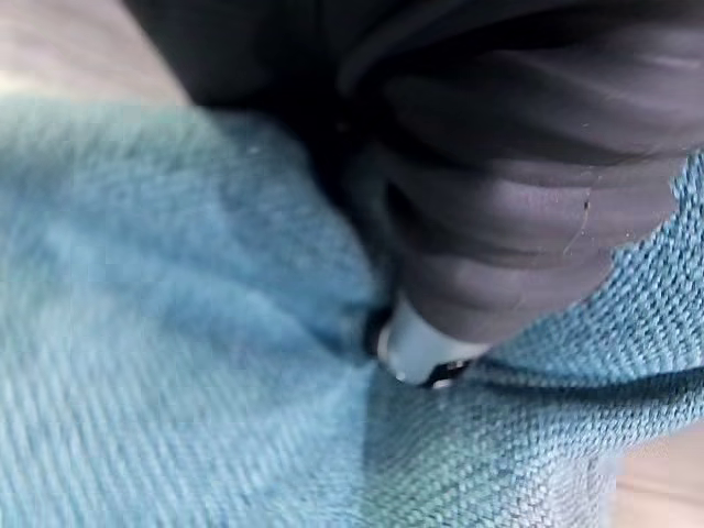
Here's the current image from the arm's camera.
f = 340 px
How much distance separates the camera from point (435,18)? I need it in cm.
Answer:
Around 7.1 cm
Measure the straight-line distance from point (372,28) to point (519,95). I need it in cm.
Answer:
Around 3.7 cm
Distance of point (498,61) relative to point (519,124)? I need it in cm.
Answer:
Around 1.3 cm
Give an estimate of the distance between point (501,216) and point (613,217). I need it in cm.
Answer:
Around 2.4 cm
